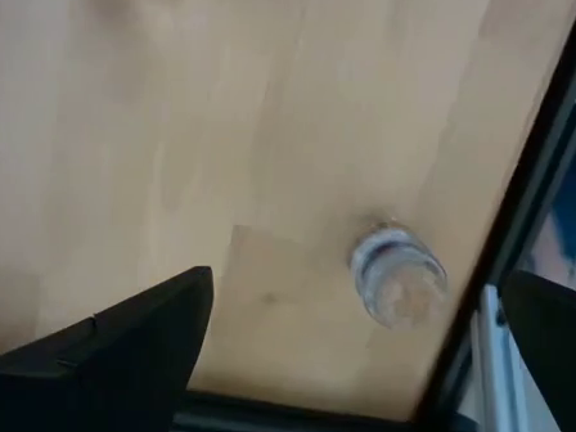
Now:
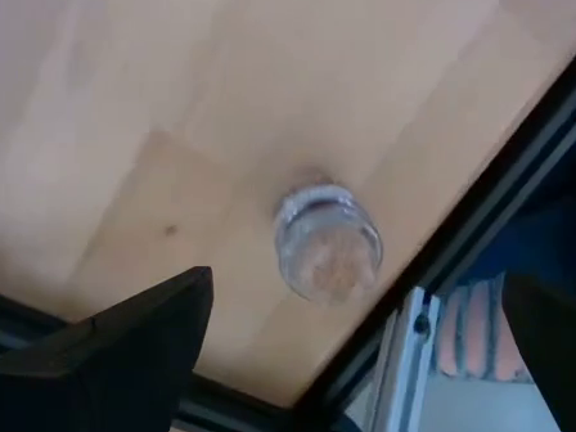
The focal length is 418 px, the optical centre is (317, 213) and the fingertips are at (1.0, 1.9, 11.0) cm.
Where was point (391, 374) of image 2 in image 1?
[488, 366]
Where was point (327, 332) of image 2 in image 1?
[421, 347]
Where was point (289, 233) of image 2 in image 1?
[365, 279]
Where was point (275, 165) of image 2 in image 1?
[337, 224]
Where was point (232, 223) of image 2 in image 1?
[316, 280]
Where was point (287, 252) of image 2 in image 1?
[368, 294]
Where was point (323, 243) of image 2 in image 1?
[394, 281]
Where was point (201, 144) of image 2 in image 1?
[274, 227]
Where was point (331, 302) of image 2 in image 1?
[414, 325]
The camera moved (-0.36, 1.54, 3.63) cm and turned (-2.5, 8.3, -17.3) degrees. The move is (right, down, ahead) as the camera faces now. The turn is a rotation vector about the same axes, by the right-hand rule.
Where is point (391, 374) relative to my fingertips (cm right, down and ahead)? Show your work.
Same point in image 1: (488, 366)
Lens distortion: small
Without the rotation = (488, 366) rotated by (2.5, -8.3, 17.3) degrees = (373, 373)
Parallax in x = 373 - 391 = -18 px
Pixels from centre = 373 - 317 = 56 px
Depth = (focal length * move right - pixels from centre * move ahead) / parallax = (418 * (-0.36) - 56 * 3.63) / (-18) = (-150.48 - 203.28) / (-18) = -353.76 / (-18) = 19.7 cm
Right of the camera = (x - centre x) * depth / focal length = (391 - 317) * 19.7 / 418 = 3.5 cm
Down from the camera = (y - centre y) * depth / focal length = (374 - 213) * 19.7 / 418 = 7.6 cm
From the fingertips = (right, down, depth) - fingertips = (3.5, 7.6, 19.7) - (1.0, 1.9, 11.0) = (2.5, 5.7, 8.7) cm
Between the fingers? no
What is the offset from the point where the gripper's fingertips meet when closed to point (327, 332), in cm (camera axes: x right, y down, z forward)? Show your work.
Same point in image 1: (421, 347)
Lens distortion: small
Without the rotation = (421, 347) rotated by (2.5, -8.3, 17.3) degrees = (318, 340)
Parallax in x = 318 - 327 = -9 px, too small to triangulate
Depth ~ 23.1 cm
Right of the camera = (x - centre x) * depth / focal length = (327 - 317) * 23.1 / 418 = 0.6 cm
Down from the camera = (y - centre y) * depth / focal length = (332 - 213) * 23.1 / 418 = 6.6 cm
From the fingertips = (right, down, depth) - fingertips = (0.6, 6.6, 23.1) - (1.0, 1.9, 11.0) = (-0.4, 4.7, 12.1) cm
Between the fingers? no
